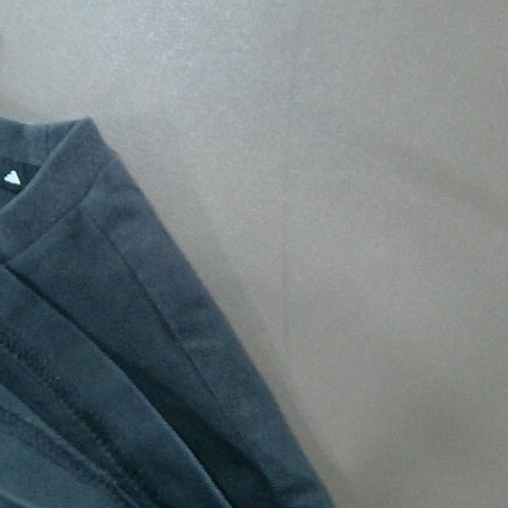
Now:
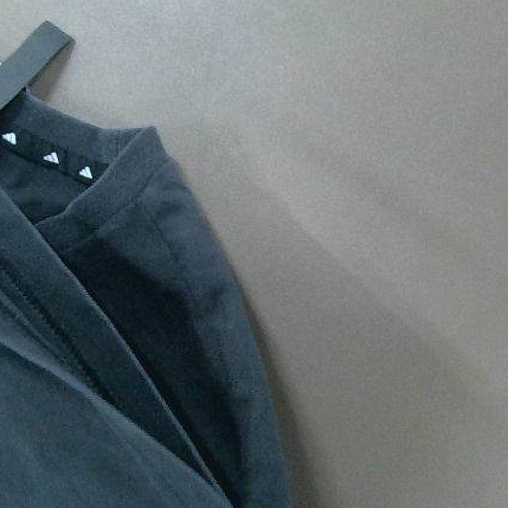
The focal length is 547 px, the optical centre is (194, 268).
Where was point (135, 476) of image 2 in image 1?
out of view
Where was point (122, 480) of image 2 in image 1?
out of view
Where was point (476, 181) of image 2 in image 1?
out of view
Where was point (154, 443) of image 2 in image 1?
out of view
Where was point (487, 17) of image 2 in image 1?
out of view
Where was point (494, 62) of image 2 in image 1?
out of view
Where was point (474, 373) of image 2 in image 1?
out of view
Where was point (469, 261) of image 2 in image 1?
out of view
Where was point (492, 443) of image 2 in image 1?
out of view
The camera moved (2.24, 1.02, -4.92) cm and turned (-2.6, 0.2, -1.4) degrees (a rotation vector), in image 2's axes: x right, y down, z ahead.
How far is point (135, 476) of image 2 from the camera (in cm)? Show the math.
Same point in image 1: out of view, so can't triangulate
Depth ~ 19.7 cm
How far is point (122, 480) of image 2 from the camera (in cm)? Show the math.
Same point in image 1: out of view, so can't triangulate
Depth ~ 19.8 cm
